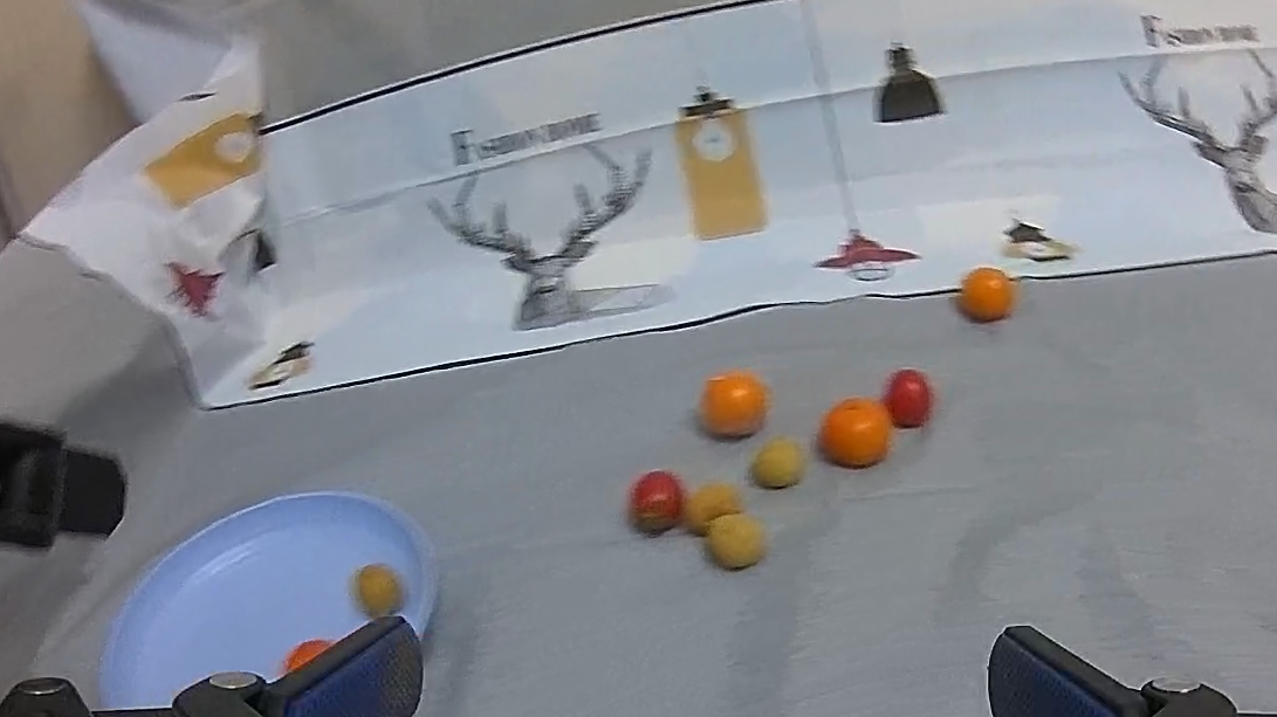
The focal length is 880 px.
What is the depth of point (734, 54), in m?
0.666
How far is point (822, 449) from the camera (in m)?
0.482
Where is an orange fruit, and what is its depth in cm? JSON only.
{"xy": [855, 435], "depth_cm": 45.7}
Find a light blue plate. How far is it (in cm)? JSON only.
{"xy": [262, 583], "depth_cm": 43.9}
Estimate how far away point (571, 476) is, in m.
0.498
